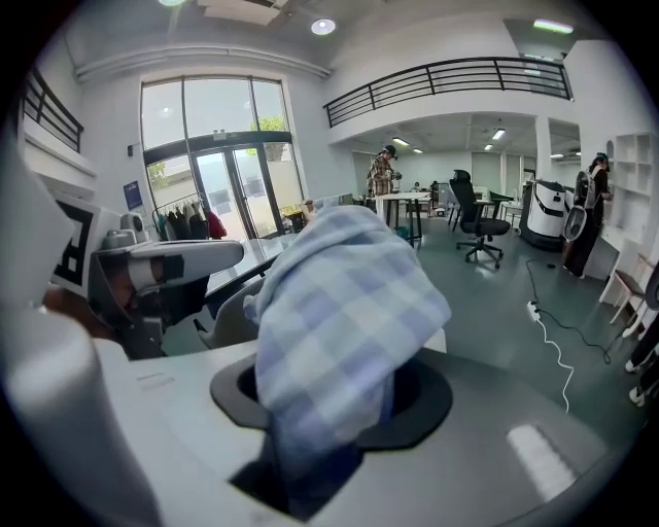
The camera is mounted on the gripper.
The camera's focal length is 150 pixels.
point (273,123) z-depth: 3.0 m
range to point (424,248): 2.0 m
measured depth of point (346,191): 4.9 m
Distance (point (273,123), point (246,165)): 1.4 m
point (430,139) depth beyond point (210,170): 1.4 m
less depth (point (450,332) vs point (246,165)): Point (450,332)
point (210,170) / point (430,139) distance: 6.3 m
